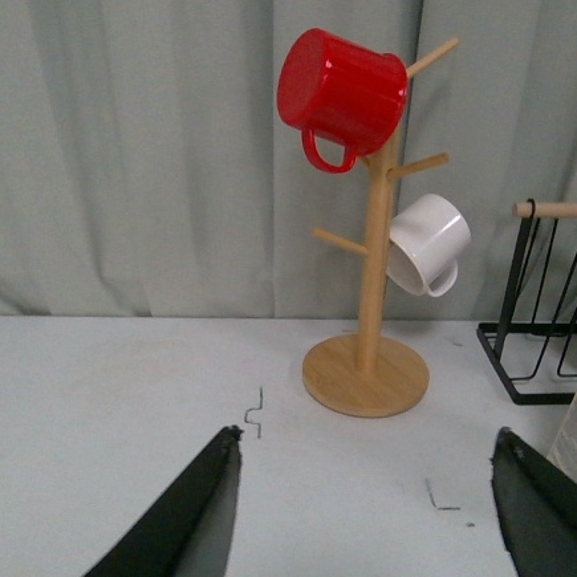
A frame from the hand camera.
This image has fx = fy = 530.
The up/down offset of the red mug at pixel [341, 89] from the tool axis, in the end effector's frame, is 0.027 meters up.
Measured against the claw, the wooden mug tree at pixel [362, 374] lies right.
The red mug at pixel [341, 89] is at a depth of 0.343 meters.
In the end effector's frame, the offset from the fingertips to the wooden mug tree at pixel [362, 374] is 0.046 meters right, 0.237 meters down and 0.345 meters forward.
